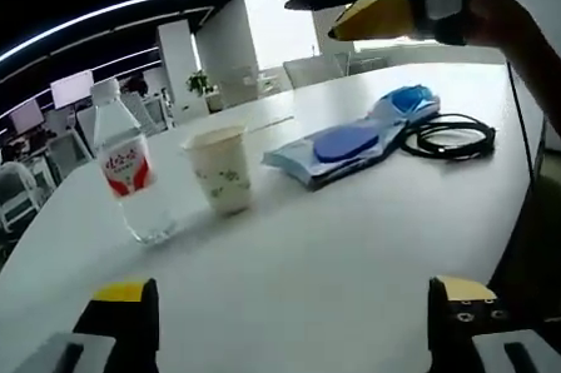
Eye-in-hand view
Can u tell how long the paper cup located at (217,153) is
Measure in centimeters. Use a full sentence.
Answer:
The actual length of the paper cup located at (217,153) is close to 9.4 cm.
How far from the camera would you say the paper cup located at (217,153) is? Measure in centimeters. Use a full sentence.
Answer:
From the lens, the paper cup located at (217,153) is about 25.0 cm away.
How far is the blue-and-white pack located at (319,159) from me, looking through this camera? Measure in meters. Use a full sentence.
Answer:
Relative to the camera, the blue-and-white pack located at (319,159) sits at a depth of 0.346 m.
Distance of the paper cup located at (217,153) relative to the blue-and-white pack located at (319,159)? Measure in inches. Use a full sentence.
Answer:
The straight-line distance between the blue-and-white pack located at (319,159) and the paper cup located at (217,153) is 5.6 in.
